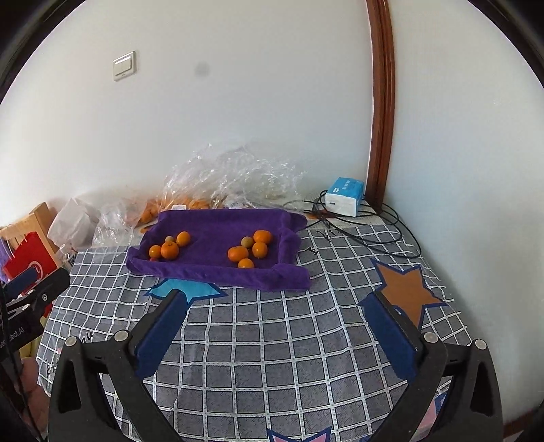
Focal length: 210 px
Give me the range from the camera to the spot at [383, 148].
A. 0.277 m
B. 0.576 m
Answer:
B
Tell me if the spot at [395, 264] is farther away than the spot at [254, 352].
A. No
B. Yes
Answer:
B
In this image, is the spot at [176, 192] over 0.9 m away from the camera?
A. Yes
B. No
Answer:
B
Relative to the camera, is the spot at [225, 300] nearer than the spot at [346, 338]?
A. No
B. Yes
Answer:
A
